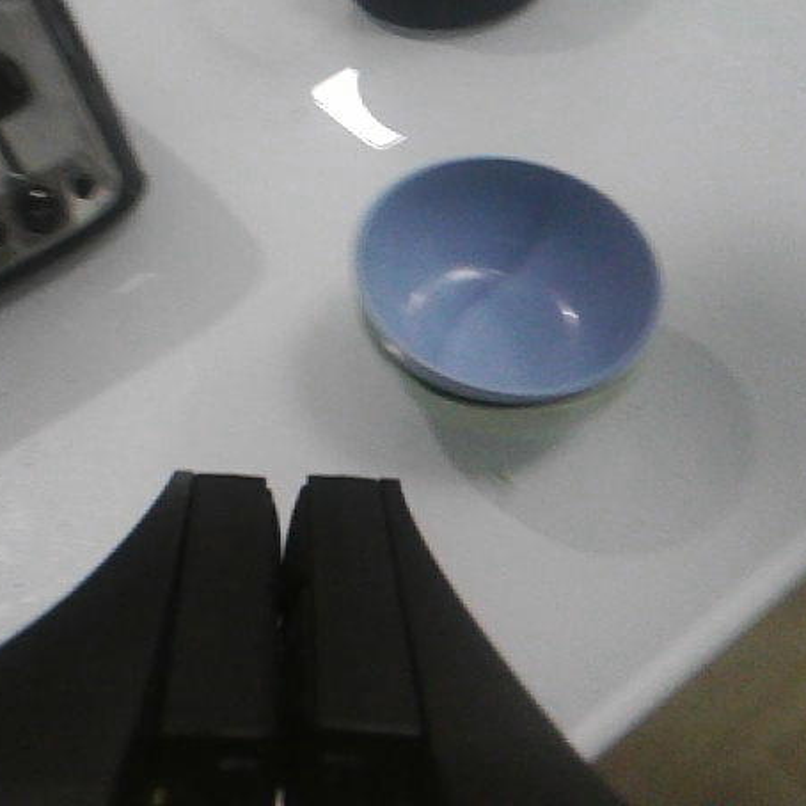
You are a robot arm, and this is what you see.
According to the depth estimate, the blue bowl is 17.5 inches from the camera.
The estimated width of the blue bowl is 5.1 inches.
